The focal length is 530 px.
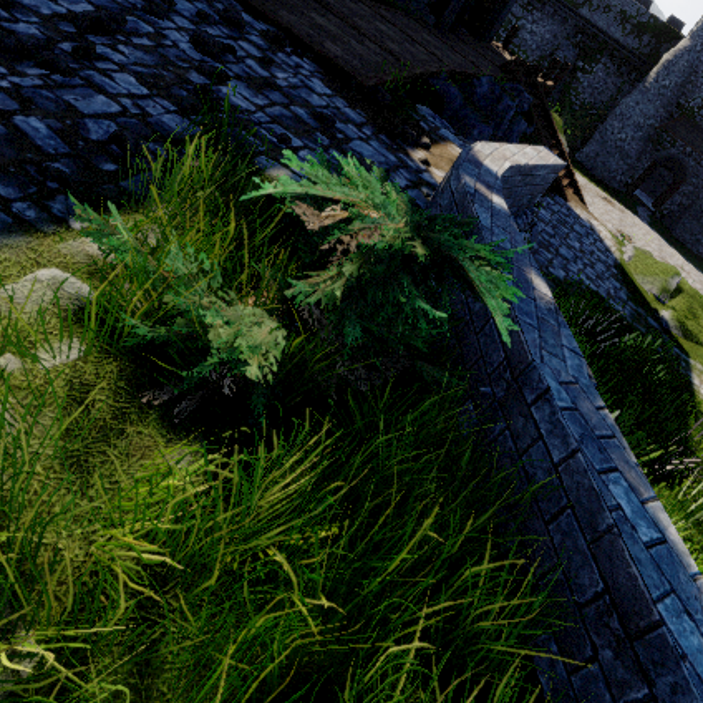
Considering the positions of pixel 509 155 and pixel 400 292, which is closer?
pixel 400 292

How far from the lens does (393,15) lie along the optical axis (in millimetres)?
12713

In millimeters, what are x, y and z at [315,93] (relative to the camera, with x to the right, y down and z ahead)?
(-405, -3052, 6036)

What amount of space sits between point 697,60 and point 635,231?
14098 millimetres

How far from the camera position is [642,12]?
3303 cm

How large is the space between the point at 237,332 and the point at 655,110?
133ft

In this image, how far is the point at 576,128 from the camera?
1521 inches

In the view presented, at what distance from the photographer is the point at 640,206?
3550cm

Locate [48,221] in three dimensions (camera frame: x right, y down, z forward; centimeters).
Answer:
(-153, -69, 285)

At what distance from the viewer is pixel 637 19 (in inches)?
1313

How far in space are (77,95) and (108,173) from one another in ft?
3.01

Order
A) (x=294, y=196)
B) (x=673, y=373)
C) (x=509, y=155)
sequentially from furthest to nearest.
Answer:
1. (x=673, y=373)
2. (x=509, y=155)
3. (x=294, y=196)

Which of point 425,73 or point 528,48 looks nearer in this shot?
point 425,73

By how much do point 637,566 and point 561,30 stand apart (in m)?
45.0

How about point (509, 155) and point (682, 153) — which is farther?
point (682, 153)

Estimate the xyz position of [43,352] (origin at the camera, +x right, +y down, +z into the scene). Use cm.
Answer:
(-125, -2, 236)

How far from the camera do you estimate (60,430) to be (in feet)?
6.48

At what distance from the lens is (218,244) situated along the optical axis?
9.08 ft

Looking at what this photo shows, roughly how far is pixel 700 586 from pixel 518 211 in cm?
613

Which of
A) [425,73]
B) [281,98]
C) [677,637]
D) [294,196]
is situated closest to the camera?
[677,637]

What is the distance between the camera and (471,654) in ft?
7.73

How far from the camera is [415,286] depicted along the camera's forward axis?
2380 millimetres

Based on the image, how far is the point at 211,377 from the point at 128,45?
383cm
